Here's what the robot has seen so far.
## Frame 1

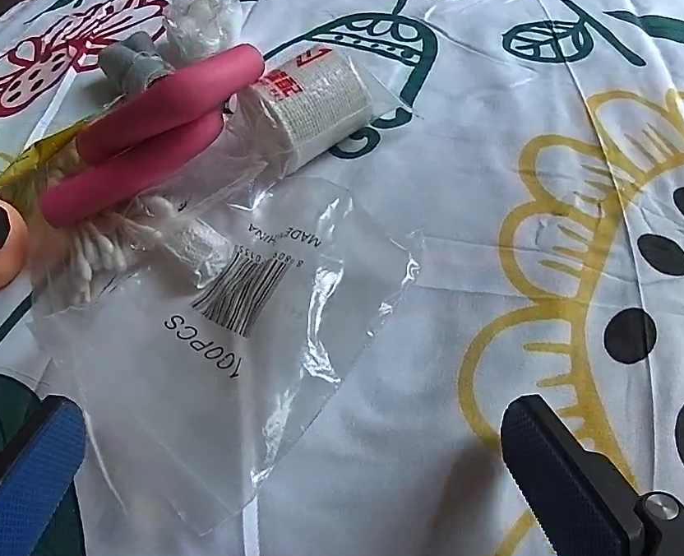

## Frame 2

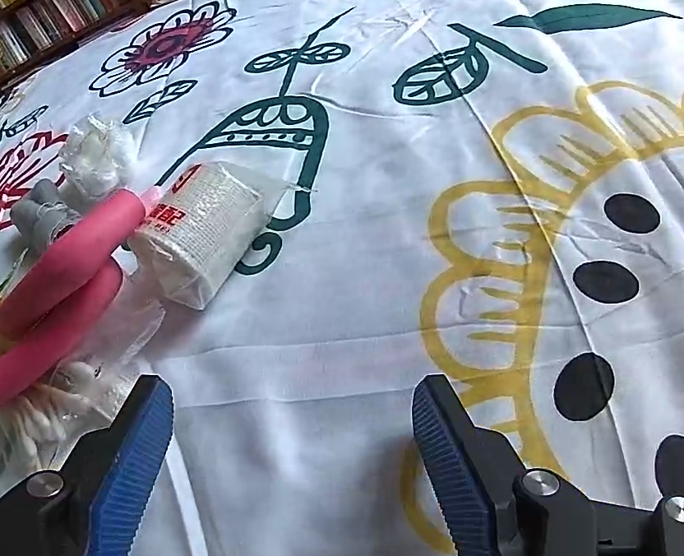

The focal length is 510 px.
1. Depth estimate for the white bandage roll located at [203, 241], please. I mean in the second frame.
0.165 m.
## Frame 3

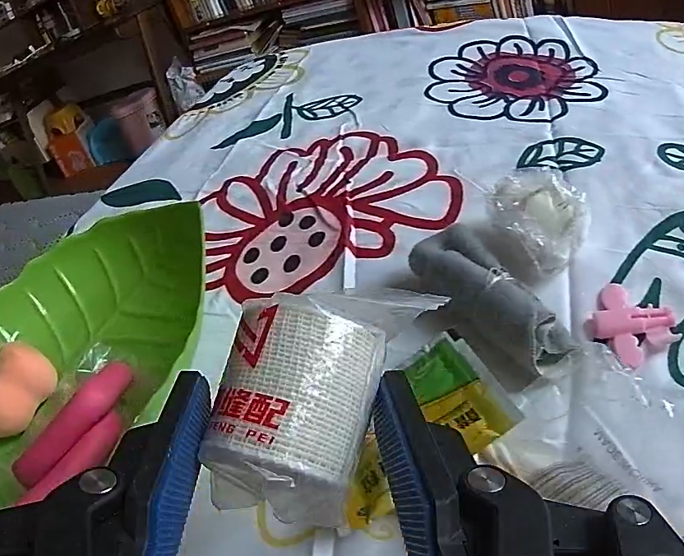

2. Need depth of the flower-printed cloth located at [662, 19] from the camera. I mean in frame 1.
0.234 m.
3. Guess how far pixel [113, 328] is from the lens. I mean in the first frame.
0.157 m.
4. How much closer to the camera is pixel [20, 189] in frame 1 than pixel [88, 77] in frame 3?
2.278 m.
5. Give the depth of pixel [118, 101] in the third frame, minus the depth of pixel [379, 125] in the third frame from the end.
2.201 m.
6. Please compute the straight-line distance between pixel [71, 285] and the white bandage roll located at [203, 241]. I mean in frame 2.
0.047 m.
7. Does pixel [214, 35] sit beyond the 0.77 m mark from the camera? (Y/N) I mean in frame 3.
Y.
